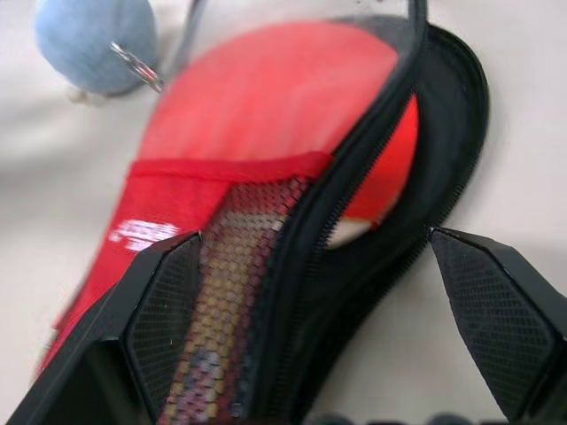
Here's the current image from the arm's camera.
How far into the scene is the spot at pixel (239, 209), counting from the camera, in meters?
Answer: 0.125 meters
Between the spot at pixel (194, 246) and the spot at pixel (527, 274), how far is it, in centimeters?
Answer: 7.6 centimeters
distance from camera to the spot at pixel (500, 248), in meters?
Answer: 0.078 meters
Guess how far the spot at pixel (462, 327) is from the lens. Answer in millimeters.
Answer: 87 millimeters
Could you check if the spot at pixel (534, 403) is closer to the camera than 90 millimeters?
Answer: Yes
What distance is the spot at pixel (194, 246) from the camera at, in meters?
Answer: 0.094 meters
